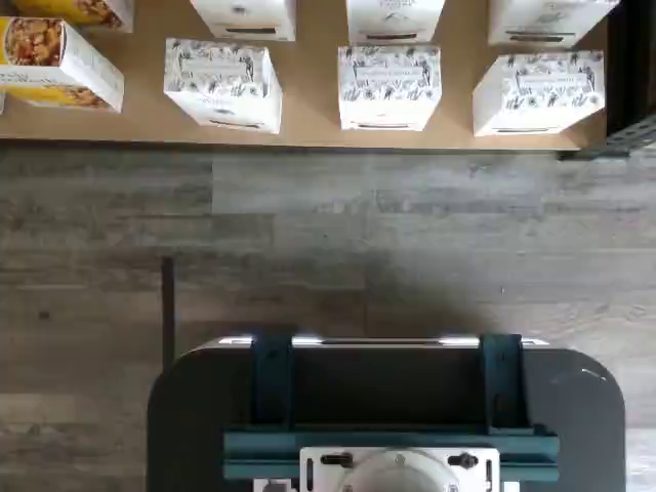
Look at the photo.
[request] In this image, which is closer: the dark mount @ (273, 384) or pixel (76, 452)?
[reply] The closer one is the dark mount @ (273, 384).
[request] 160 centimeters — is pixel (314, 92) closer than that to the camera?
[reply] Yes
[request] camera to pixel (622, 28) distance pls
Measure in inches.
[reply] 35.6 inches or so.
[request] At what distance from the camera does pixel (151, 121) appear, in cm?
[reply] About 93.8 centimeters.
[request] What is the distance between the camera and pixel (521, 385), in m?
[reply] I'd say 0.623 meters.
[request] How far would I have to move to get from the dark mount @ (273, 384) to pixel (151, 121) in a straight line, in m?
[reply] Estimated: 0.501 meters.
